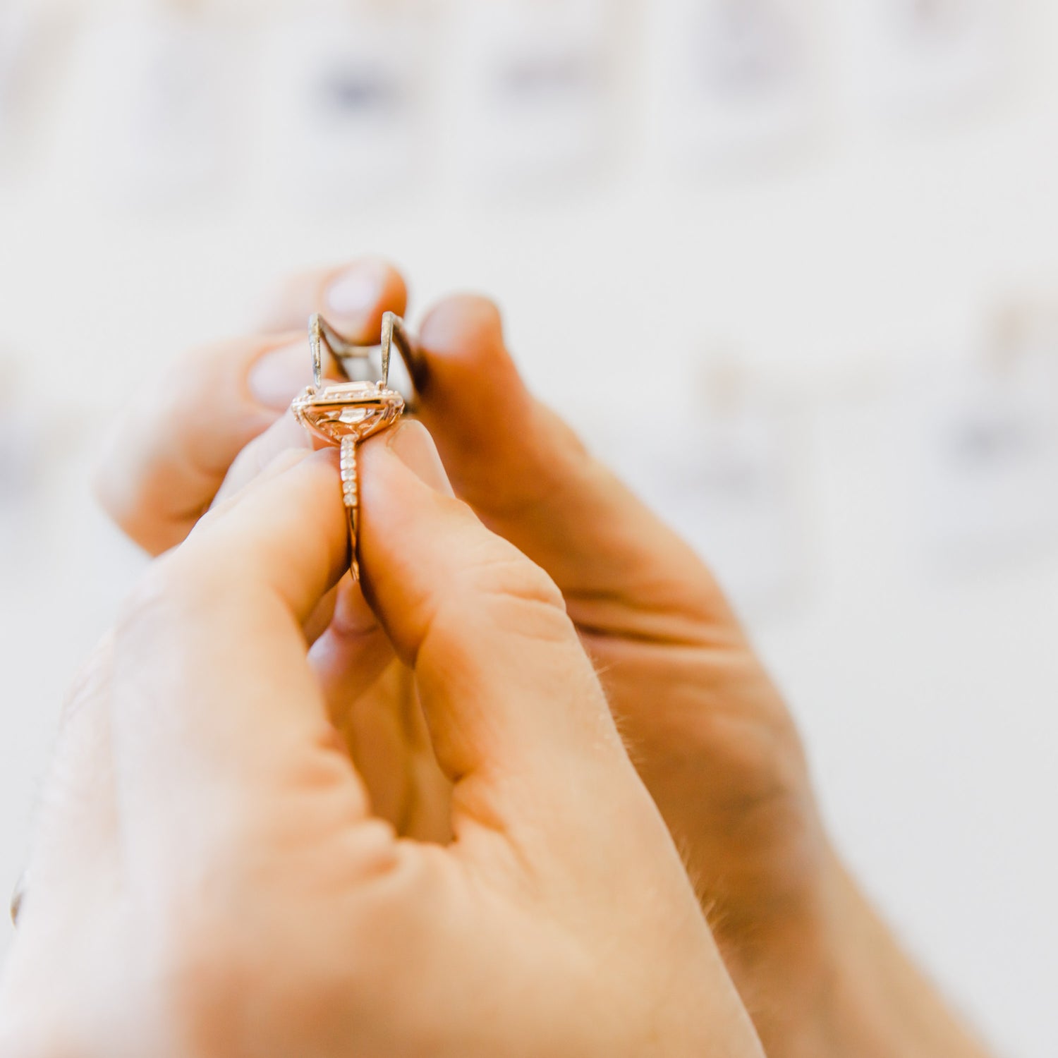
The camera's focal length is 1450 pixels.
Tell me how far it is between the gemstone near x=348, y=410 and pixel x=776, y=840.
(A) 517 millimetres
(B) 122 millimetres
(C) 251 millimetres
(B) 122 millimetres
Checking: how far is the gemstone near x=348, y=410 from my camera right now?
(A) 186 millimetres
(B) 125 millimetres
(A) 186 millimetres
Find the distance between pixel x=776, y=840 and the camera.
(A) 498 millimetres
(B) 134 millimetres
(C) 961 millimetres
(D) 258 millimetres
(D) 258 millimetres
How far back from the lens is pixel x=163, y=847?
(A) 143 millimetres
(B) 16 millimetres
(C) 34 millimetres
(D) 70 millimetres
(A) 143 millimetres
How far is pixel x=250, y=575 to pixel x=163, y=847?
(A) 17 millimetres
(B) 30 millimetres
(B) 30 millimetres
